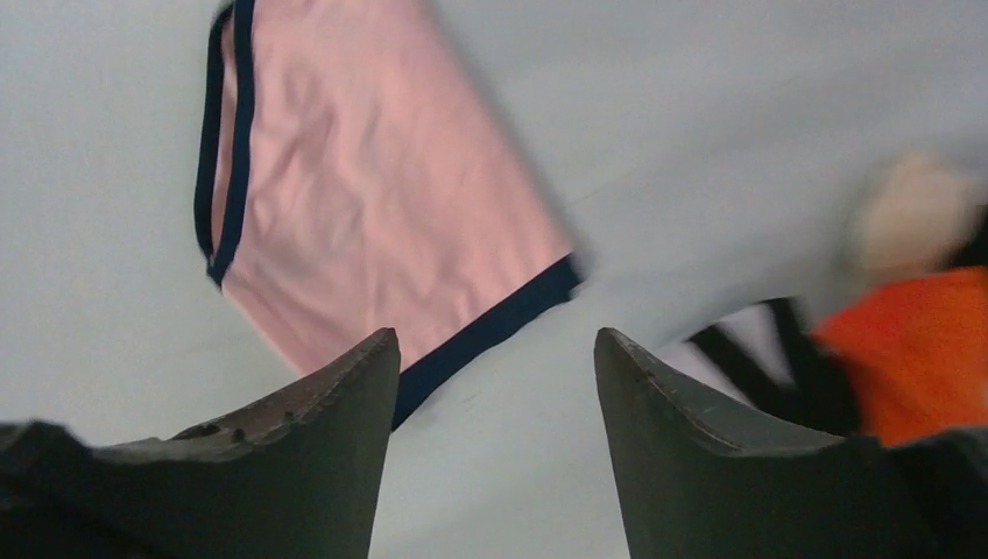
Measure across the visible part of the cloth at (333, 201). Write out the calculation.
True size ≈ 15.9 cm
Edge pixels: (212, 277), (485, 107)
Apparent size = √((485 − 212)² + (277 − 107)²) = 322 px
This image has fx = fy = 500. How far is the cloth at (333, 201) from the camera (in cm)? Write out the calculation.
Depth = focal length × true size / apparent size = 500 × 15.9 / 322 = 24.7 cm
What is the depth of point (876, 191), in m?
0.291
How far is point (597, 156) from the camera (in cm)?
27.0
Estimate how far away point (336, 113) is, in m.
0.249
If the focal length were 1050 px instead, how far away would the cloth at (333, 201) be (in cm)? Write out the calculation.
Depth = focal length × true size / apparent size = 1050 × 15.9 / 322 = 51.8 cm
